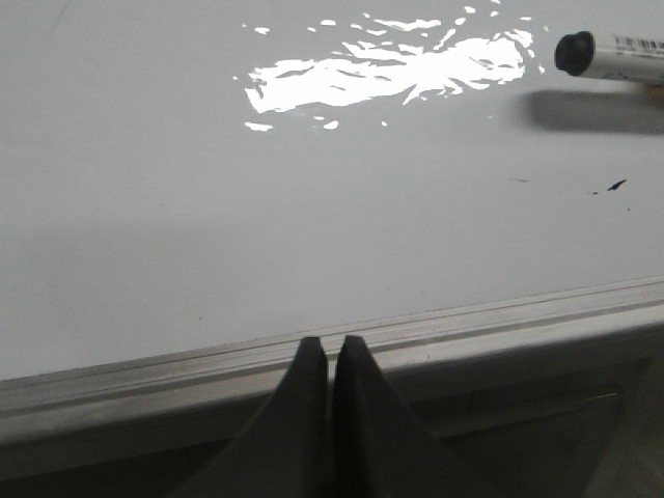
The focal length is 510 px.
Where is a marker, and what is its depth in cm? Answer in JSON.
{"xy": [600, 56], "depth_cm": 19.2}
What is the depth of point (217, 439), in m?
0.159
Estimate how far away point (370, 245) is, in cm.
19.5
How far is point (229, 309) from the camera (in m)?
0.182
